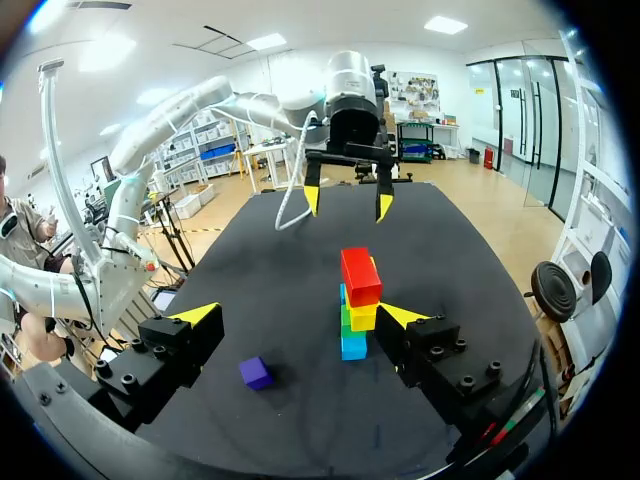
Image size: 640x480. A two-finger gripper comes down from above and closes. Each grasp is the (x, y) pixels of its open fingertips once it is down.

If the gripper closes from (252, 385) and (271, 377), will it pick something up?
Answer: No

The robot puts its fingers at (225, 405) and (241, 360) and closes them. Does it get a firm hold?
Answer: No

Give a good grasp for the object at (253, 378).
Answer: [[241, 382], [278, 368]]

